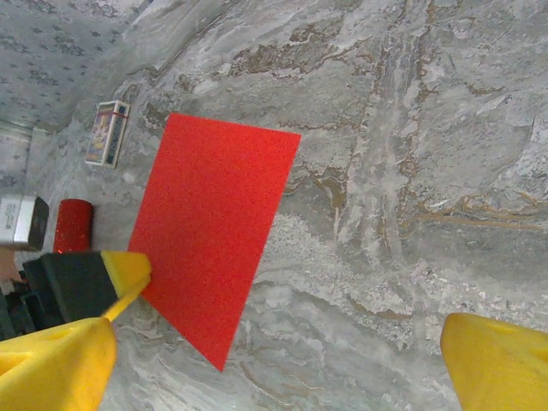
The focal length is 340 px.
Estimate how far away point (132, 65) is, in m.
0.470
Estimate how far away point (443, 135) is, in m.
0.189
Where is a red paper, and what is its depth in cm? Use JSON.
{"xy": [214, 193], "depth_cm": 30.7}
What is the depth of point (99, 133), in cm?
45.2
